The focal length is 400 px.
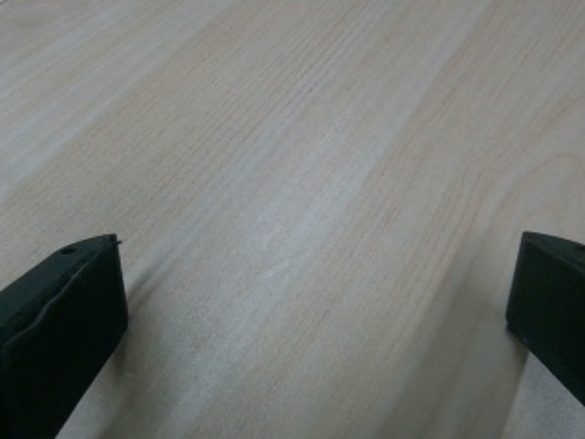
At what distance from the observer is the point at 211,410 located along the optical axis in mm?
91

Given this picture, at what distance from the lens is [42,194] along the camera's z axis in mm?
116

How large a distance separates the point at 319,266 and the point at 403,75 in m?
0.079

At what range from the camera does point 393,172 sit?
122 millimetres

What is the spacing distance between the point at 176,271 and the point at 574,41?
0.168 metres

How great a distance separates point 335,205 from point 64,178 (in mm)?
82

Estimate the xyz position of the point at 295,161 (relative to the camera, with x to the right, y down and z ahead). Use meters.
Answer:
(0.001, -0.018, 0.123)

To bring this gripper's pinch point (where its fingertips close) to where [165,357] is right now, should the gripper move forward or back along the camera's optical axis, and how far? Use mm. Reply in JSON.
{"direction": "back", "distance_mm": 18}

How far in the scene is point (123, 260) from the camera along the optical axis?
0.347 feet

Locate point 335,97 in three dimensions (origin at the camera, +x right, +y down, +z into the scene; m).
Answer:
(0.015, -0.042, 0.136)

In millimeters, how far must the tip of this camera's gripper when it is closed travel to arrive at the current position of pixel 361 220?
14

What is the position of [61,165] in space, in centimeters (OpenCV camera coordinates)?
(-7.2, -1.7, 12.1)

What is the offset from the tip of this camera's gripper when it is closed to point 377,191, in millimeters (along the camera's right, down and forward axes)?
(18, -16, 6)

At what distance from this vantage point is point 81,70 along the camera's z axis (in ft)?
0.457

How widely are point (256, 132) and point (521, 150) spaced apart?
0.085 meters

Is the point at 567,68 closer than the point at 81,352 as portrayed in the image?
No

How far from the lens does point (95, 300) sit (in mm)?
71

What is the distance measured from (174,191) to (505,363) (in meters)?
0.100

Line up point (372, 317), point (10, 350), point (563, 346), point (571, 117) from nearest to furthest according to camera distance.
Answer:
point (10, 350) < point (563, 346) < point (372, 317) < point (571, 117)

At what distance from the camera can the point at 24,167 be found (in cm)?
12.0

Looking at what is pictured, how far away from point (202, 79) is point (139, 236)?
6.2 centimetres

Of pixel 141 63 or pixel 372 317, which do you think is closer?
pixel 372 317

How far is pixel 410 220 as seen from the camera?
0.377 ft

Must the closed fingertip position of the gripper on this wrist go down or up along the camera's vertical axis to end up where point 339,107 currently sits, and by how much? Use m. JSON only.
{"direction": "up", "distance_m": 0.046}

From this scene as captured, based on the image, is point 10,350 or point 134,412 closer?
point 10,350

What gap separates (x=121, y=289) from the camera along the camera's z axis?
0.082 meters

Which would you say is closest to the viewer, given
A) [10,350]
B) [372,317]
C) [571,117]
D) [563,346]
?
[10,350]
